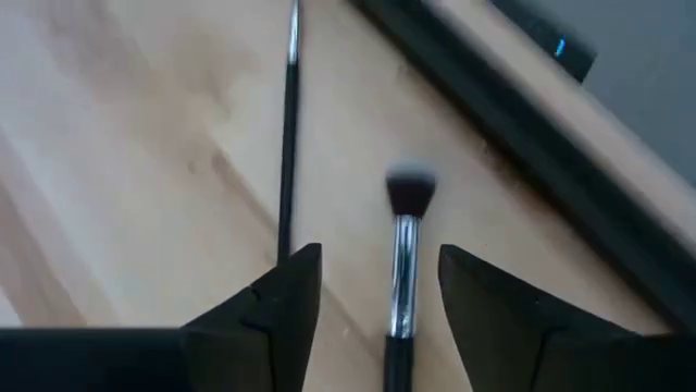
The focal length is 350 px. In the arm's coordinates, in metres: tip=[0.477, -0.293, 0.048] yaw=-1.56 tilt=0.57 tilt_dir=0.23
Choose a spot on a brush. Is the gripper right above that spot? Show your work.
Brush: pixel (405, 256)
Spot straight below the gripper: (388, 262)
Gap right in the picture ≈ 0.008 m
Gap up in the picture ≈ 0.002 m
Picture right, in the arm's axes = (cos(yaw), sin(yaw)) = (cos(-1.56), sin(-1.56)) = (0.011, -1.000)
Picture up, in the arm's axes = (-sin(yaw), cos(yaw)) = (1.000, 0.011)
Move = gap right × picture right + gap up × picture up = 0.008 × (0.011, -1.000) + 0.002 × (1.000, 0.011) = (0.002, -0.008) m
Goal = tip + move = (0.477, -0.293) + (0.002, -0.008) = (0.479, -0.301) m
Length of the move = √(0.002² + (-0.008)²) = 0.008 m
Lined up (within 0.02 m)? 0.008 < 0.02, so yes
